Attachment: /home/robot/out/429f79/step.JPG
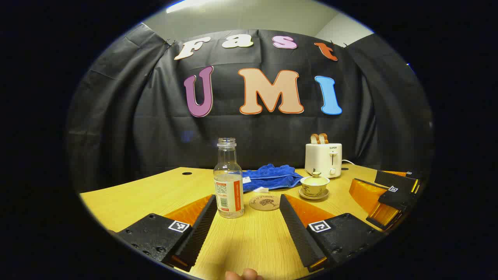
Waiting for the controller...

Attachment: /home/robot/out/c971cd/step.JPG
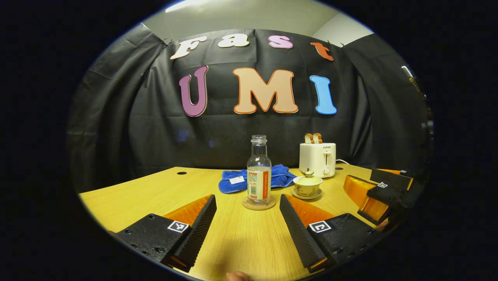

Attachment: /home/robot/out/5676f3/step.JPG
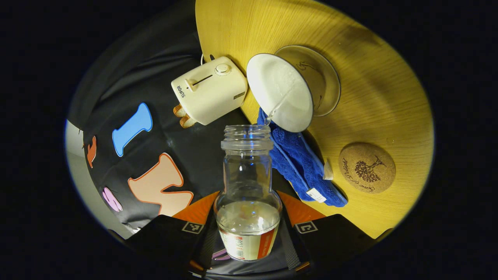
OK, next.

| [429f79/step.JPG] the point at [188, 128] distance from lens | 702 mm |
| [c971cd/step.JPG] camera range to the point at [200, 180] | 515 mm |
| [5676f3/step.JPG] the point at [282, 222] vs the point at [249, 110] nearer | the point at [282, 222] |
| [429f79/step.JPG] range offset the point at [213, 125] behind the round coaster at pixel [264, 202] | 363 mm |
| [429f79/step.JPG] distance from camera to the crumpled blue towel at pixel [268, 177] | 453 mm |
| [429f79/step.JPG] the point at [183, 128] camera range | 700 mm |
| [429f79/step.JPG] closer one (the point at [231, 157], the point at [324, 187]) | the point at [231, 157] |
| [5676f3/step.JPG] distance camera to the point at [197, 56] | 410 mm |
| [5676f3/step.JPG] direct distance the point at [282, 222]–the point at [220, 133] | 425 mm |
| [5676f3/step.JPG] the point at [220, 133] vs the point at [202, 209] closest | the point at [202, 209] |
